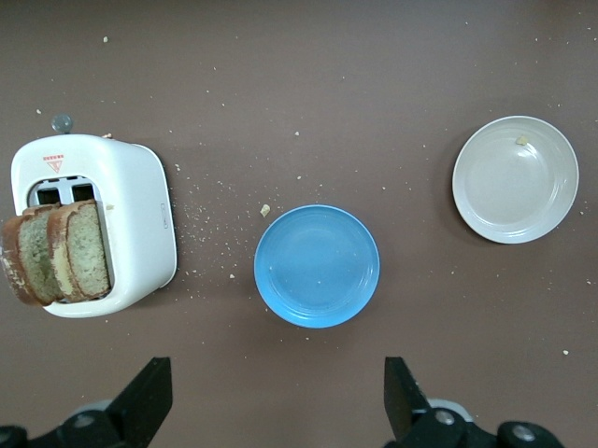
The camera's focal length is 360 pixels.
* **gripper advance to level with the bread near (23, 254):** 20 cm
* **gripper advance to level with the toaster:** 26 cm
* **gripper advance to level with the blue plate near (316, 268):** 42 cm
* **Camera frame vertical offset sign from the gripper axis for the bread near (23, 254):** up
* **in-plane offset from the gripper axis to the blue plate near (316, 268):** right 3 cm, down 4 cm
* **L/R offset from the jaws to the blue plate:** right 3 cm
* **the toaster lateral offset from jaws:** left 26 cm
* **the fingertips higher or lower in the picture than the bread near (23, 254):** lower
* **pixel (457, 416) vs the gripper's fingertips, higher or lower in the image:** lower
